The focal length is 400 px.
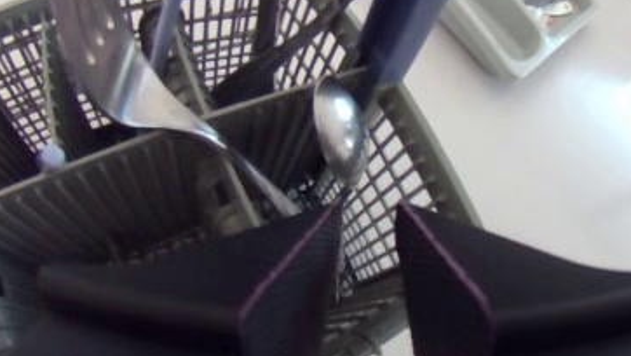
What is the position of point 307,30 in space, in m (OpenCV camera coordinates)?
(-0.004, -0.057, 0.148)

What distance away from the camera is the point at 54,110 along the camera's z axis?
11.2cm

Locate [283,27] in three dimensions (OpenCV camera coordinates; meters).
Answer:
(-0.016, -0.069, 0.174)

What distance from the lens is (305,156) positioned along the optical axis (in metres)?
0.171

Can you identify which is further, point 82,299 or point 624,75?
point 624,75

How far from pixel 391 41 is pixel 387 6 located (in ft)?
0.036

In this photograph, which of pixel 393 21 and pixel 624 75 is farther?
pixel 624 75

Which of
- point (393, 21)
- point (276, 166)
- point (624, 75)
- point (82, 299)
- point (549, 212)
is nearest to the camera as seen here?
point (82, 299)

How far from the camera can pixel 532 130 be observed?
0.303m

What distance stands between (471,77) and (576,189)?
0.137 m

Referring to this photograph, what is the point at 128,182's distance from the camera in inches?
4.72

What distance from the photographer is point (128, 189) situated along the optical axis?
12.4 centimetres

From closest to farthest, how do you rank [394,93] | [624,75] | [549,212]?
[394,93]
[549,212]
[624,75]

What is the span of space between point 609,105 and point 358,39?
15.36 inches

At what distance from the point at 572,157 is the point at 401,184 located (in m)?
0.252

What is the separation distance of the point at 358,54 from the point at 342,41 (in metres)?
0.019

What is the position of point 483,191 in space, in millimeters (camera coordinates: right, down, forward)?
(120, 12, 266)

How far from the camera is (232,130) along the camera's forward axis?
12.3cm

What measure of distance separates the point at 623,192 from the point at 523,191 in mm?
144

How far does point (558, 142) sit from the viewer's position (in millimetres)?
305

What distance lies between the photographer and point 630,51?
42.7 centimetres

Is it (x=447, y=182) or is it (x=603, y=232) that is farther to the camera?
(x=603, y=232)

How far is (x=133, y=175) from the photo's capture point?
0.118 m
